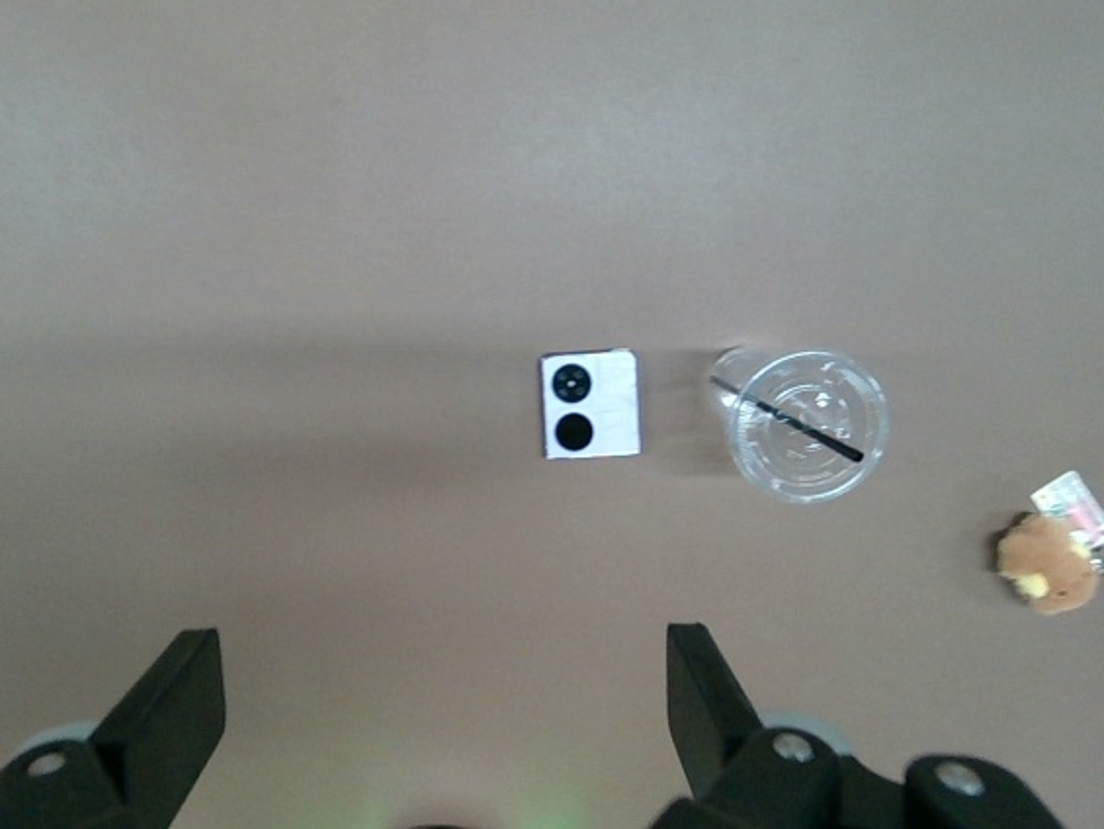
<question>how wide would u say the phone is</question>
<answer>Approx. 0.074 metres.</answer>
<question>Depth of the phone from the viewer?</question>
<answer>Approx. 0.601 metres.</answer>
